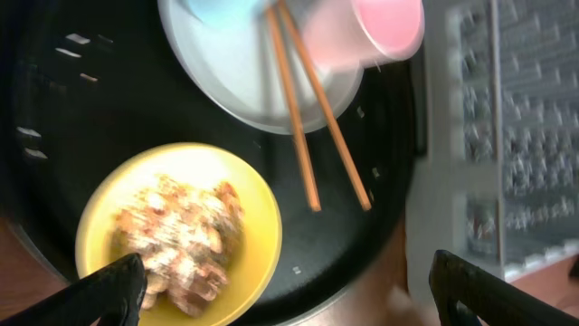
from the fingertips, is the yellow bowl at <99, 217> under 7 centimeters away
Yes or no?
Answer: No.
